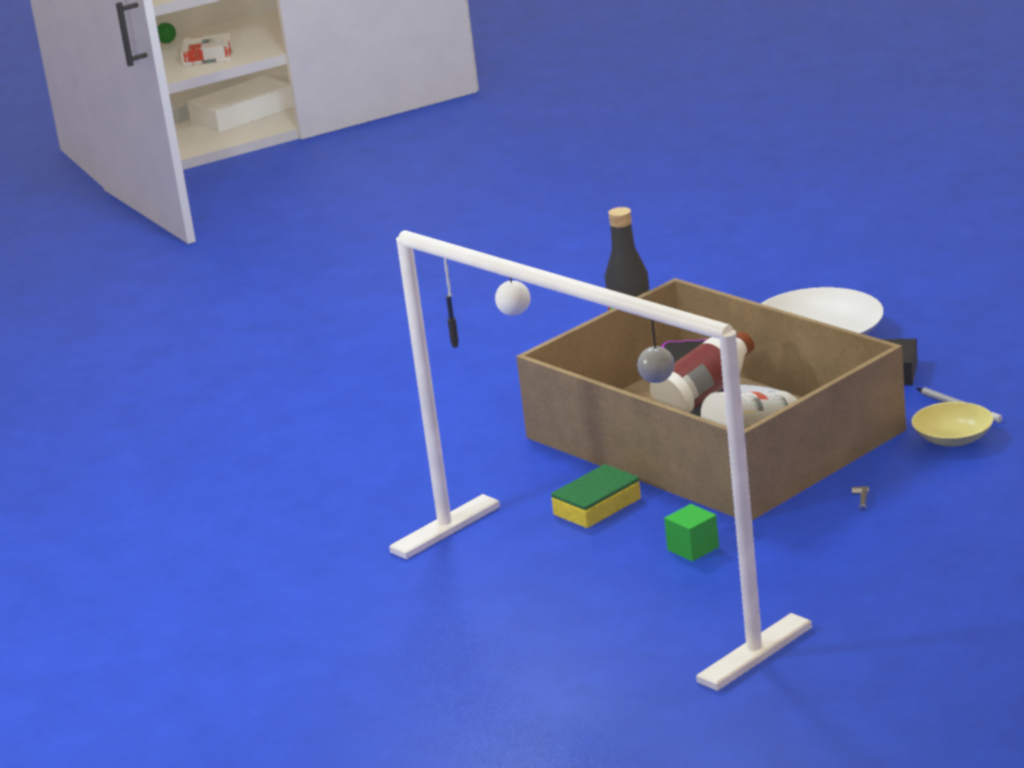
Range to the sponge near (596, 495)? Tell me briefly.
I'd say 10.3 ft.
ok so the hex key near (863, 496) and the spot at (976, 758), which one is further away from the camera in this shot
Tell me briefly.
The farther one is the hex key near (863, 496).
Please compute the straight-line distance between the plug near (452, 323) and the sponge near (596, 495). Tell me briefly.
About 1.0 ft.
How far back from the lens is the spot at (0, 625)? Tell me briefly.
Roughly 10.1 ft.
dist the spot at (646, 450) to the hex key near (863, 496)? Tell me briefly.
roughly 0.9 ft
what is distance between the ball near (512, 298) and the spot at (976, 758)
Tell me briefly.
I'd say 2.4 ft.
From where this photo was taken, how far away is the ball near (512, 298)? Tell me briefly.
It's about 9.4 ft away.
